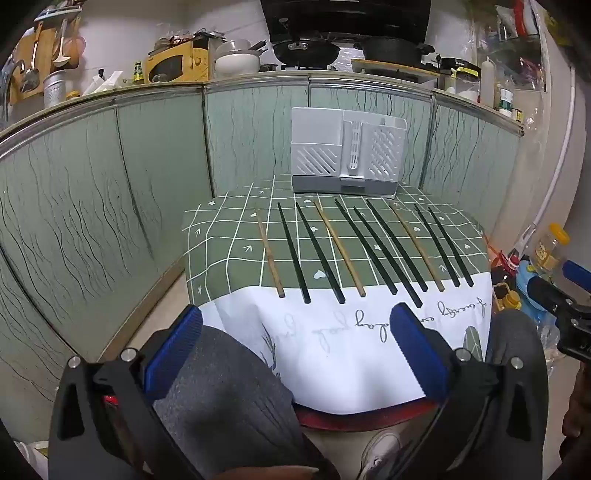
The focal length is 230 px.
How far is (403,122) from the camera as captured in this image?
15.34 inches

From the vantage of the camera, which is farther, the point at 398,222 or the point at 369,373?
the point at 398,222

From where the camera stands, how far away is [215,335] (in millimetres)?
204

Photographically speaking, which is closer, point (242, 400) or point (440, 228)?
point (242, 400)

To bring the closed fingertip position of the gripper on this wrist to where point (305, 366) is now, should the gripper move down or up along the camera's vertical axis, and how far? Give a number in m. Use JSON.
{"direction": "down", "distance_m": 0.082}

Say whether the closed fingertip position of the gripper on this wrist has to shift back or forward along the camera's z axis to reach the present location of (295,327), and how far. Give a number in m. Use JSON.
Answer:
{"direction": "forward", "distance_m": 0.091}

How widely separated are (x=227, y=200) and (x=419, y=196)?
1.519 ft

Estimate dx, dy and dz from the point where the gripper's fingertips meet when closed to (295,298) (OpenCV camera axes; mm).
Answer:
(0, 25, 120)

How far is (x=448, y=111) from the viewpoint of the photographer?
55.9cm

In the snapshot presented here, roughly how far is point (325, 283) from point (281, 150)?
0.71 meters

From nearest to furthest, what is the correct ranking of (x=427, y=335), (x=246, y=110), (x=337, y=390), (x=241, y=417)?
(x=427, y=335)
(x=241, y=417)
(x=337, y=390)
(x=246, y=110)

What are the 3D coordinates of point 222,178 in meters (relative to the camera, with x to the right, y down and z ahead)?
(-0.334, -0.303, 0.971)

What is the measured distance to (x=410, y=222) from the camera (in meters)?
0.39

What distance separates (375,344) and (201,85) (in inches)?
41.22

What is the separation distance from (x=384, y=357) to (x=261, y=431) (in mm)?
131

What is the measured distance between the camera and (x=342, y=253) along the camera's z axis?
31.5 cm

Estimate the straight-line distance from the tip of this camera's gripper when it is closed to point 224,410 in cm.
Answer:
10.8

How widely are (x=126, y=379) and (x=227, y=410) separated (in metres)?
0.12

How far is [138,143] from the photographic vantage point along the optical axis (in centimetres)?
53.3

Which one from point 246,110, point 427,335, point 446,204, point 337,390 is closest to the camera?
point 427,335

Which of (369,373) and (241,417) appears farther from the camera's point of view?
(369,373)

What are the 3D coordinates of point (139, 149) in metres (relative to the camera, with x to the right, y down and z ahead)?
(-0.492, -0.300, 0.544)

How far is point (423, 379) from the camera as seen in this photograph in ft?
0.22

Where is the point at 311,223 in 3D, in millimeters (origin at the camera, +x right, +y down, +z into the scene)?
(27, -35, 377)

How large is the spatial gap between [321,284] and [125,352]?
23.1 centimetres

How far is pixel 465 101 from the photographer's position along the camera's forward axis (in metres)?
0.52

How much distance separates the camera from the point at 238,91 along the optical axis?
0.72 m
